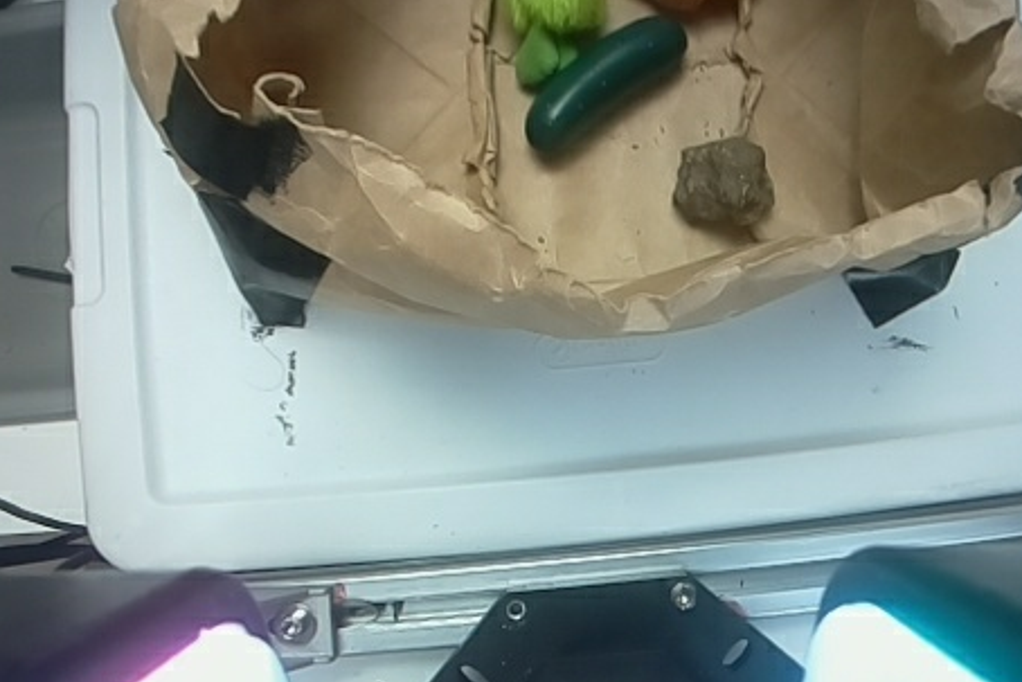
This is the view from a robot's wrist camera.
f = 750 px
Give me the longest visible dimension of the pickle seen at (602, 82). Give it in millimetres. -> ~73 millimetres
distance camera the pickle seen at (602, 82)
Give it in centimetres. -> ~27.3 centimetres
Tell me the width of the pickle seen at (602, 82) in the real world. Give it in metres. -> ~0.023 metres
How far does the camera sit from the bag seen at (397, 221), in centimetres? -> ~16.1 centimetres
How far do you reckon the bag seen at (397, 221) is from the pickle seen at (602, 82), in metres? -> ~0.145 metres
